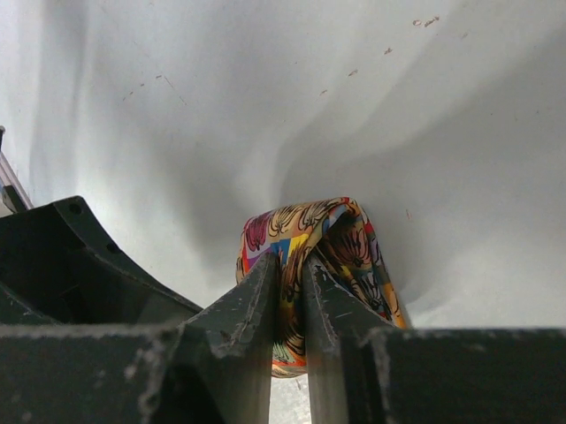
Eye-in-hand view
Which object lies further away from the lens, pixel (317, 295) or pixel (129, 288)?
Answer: It would be pixel (129, 288).
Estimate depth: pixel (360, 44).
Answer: That's 13.5 cm.
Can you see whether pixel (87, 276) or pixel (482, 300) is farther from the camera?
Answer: That's pixel (87, 276).
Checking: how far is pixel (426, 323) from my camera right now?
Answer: The depth is 15.0 cm.
